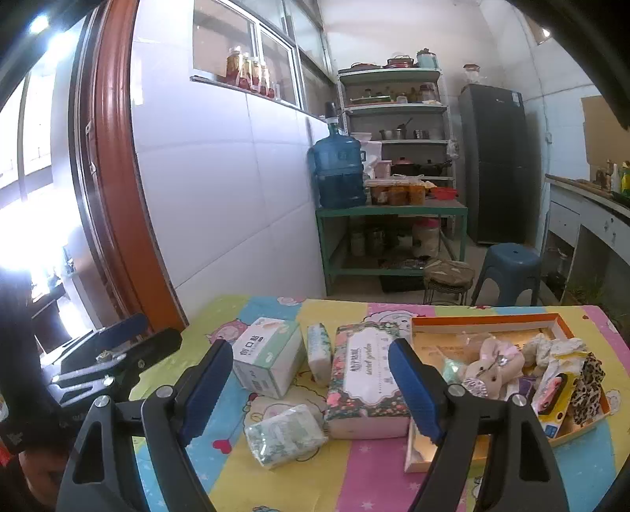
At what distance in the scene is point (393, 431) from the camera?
20.1cm

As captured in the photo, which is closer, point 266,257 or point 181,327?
point 181,327

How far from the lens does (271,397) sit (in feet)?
0.940

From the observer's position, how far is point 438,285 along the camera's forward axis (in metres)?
0.921

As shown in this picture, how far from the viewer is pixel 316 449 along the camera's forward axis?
0.696 feet

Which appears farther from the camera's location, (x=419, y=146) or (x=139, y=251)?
(x=419, y=146)

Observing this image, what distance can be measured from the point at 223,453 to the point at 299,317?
281 millimetres

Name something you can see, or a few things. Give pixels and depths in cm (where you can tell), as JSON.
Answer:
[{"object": "pink plush toy", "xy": [494, 364], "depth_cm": 19.1}, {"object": "blue water jug", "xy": [340, 169]}, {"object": "cartoon-print tablecloth", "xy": [354, 464], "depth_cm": 19.0}, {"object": "floral tissue pack", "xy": [364, 379], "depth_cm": 22.8}, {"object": "orange-rimmed tray", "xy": [488, 321], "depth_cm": 30.3}, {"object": "dark fridge", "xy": [496, 165], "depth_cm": 146.6}]

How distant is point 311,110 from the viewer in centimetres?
158.0

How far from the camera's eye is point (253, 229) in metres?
0.744

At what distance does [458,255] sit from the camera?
1754 mm

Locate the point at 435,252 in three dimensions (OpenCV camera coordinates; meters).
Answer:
(0.950, -0.170, 1.690)

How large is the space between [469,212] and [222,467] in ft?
8.481

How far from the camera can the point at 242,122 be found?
24.95 inches

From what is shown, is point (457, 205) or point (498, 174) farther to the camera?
point (498, 174)

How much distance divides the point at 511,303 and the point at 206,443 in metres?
1.202

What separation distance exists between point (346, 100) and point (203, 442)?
8.387 ft

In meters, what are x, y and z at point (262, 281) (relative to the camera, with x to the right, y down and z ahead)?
(-0.169, 0.023, 0.811)
